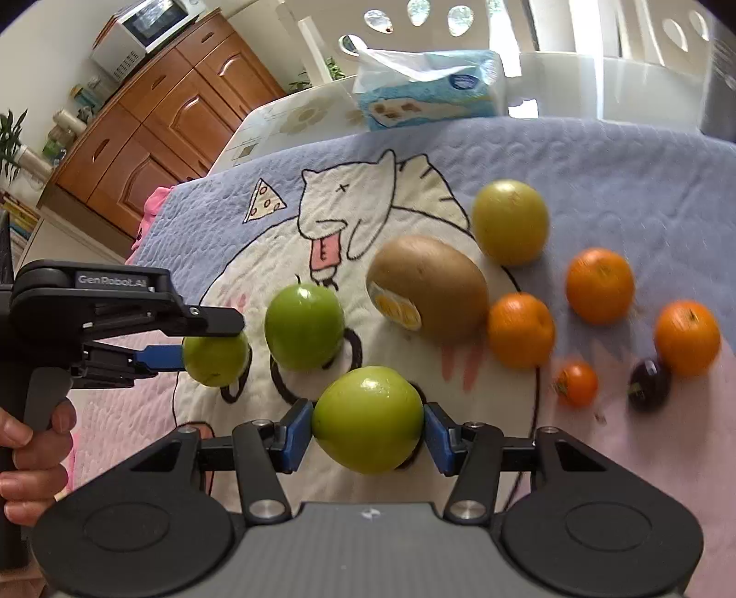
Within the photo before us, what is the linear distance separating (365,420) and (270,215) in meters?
0.24

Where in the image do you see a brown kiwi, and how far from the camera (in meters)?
(432, 287), 0.158 meters

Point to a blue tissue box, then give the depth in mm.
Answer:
[428,89], 245 mm

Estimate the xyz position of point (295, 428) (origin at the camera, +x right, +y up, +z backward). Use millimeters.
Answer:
(-23, -33, -104)

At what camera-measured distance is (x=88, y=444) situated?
0.30 metres

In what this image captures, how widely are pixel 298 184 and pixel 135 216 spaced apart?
1075 millimetres

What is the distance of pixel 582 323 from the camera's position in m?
0.16

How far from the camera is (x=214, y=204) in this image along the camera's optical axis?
343mm

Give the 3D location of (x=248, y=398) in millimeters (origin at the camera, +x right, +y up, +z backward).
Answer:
(-84, -51, -228)

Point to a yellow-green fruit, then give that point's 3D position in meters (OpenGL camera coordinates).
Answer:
(510, 221), at (0.074, 0.054, -0.163)

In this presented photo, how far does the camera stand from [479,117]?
9.74 inches

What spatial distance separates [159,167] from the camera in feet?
3.38

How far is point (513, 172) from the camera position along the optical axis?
0.680 feet

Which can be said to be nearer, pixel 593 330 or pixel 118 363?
pixel 593 330

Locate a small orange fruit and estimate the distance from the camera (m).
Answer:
[574, 384], 0.137 m

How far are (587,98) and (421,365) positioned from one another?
0.32 m

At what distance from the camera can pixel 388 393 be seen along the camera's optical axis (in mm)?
117

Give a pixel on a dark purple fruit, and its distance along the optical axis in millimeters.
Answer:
(649, 384), 119 millimeters

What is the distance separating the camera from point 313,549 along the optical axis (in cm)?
4.6

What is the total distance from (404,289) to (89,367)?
0.659 ft

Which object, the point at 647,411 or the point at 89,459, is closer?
the point at 647,411

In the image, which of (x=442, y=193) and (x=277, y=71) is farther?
(x=277, y=71)
